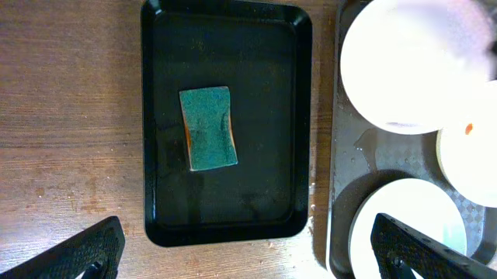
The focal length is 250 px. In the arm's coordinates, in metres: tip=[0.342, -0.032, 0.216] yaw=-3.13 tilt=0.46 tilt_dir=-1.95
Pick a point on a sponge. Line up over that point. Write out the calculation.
Sponge: pixel (208, 128)
Going straight down, the gripper lands at: (216, 162)
Gap right in the picture ≈ -0.009 m
Gap up in the picture ≈ 0.040 m
Picture right, in the arm's axes = (cos(yaw), sin(yaw)) = (cos(-3.13), sin(-3.13)) = (-1.000, -0.012)
Picture up, in the arm's axes = (-sin(yaw), cos(yaw)) = (0.012, -1.000)
Move = gap right × picture right + gap up × picture up = -0.009 × (-1.000, -0.012) + 0.040 × (0.012, -1.000) = (0.009, -0.040) m
Goal = tip + move = (0.342, -0.032) + (0.009, -0.040) = (0.351, -0.072) m
Distance to move = √(0.009² + (-0.040)²) = 0.041 m
Lined up before the move (within 0.02 m)? 0.041 ≥ 0.02, so no
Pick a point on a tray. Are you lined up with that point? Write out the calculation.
Tray: pixel (149, 116)
Going straight down, the gripper lands at: (216, 162)
Gap right in the picture ≈ -0.076 m
Gap up in the picture ≈ 0.053 m
Picture right, in the arm's axes = (cos(yaw), sin(yaw)) = (cos(-3.13), sin(-3.13)) = (-1.000, -0.012)
Picture up, in the arm's axes = (-sin(yaw), cos(yaw)) = (0.012, -1.000)
Move = gap right × picture right + gap up × picture up = -0.076 × (-1.000, -0.012) + 0.053 × (0.012, -1.000) = (0.077, -0.052) m
Goal = tip + move = (0.342, -0.032) + (0.077, -0.052) = (0.419, -0.084) m
Distance to move = √(0.077² + (-0.052)²) = 0.093 m
Lined up (within 0.02 m)? 0.093 ≥ 0.02, so no
